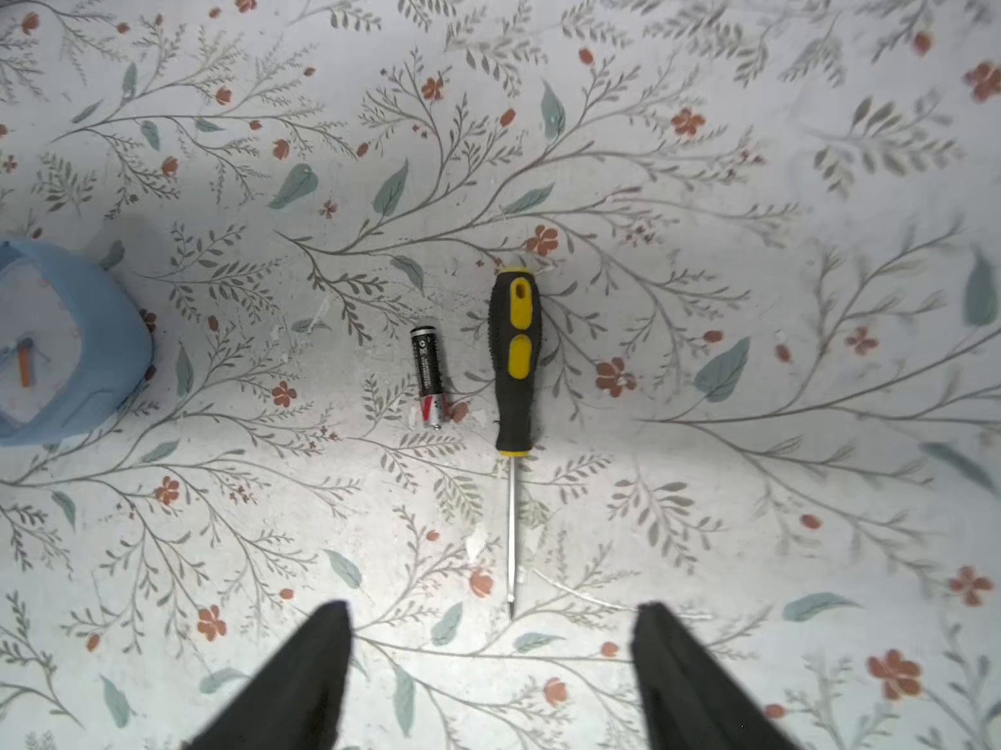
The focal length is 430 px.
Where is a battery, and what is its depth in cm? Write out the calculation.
Position in the image: (430, 375)
Opposite edges: (422, 326), (438, 425)
Size in the image = sqrt((438 - 422)^2 + (425 - 326)^2) = 100 px
Actual size: about 4.7 cm
Depth = focal length * actual size / size in the image = 430 * 4.7 / 100 = 20.2 cm
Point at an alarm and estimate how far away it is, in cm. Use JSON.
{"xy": [33, 342], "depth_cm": 27.6}
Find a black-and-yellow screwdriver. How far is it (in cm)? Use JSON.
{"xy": [515, 361], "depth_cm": 20.0}
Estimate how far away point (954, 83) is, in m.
0.20
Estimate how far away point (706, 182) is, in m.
0.21
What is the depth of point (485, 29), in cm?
24.3
